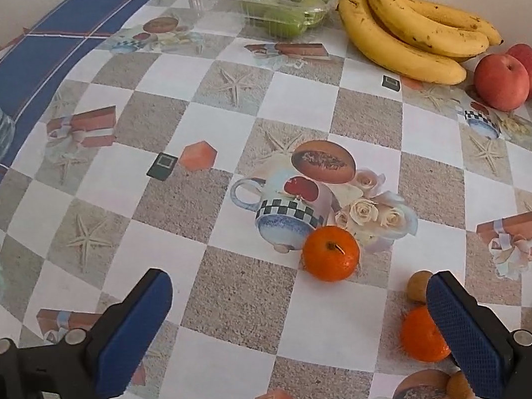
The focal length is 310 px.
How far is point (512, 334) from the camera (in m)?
0.063
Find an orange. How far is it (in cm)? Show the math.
Location: (331, 252)
Opposite edges: (305, 241), (356, 266)
Apparent span = √((356 − 305)² + (266 − 241)²) = 57 px
True span ≈ 3.7 cm
Depth = focal length × true span / apparent span = 310 × 3.7 / 57 = 20.1 cm
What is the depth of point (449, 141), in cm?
28.2
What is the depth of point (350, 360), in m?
0.180
